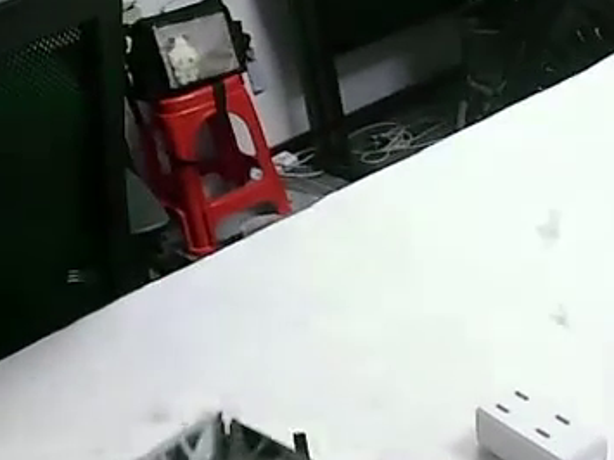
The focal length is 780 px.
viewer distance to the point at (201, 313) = 440 millimeters.
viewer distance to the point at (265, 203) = 2057 millimeters.
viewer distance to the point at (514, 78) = 2080 millimeters.
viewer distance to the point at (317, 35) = 2253 millimeters.
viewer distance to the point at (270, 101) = 2454 millimeters.
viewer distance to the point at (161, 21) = 1861 millimeters.
